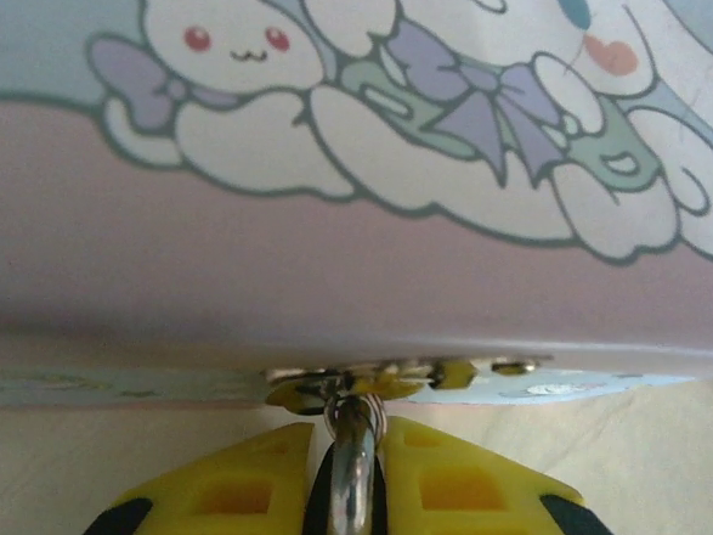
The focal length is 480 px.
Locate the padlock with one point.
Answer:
[354,441]

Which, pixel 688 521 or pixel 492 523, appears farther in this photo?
pixel 688 521

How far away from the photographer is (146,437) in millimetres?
87

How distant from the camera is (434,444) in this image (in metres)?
0.079

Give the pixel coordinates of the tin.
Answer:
(321, 119)

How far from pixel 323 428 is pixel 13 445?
0.182 ft

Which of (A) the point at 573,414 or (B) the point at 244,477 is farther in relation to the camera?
(A) the point at 573,414

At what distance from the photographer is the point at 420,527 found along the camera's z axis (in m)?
0.057

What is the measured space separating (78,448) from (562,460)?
0.368ft

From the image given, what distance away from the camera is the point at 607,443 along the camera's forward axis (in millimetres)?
132

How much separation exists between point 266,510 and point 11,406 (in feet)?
0.161

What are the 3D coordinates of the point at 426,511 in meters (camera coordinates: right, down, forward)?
(0.009, 0.031, 0.061)

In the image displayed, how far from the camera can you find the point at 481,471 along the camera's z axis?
2.78 inches

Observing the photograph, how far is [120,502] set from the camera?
60 millimetres

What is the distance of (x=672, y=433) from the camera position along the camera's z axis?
0.144 m

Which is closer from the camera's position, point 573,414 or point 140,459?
point 140,459

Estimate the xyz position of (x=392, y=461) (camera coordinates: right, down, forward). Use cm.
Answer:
(0.6, 3.0, 7.3)

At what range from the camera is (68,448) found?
0.265ft

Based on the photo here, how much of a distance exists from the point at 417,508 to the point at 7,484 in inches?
2.64
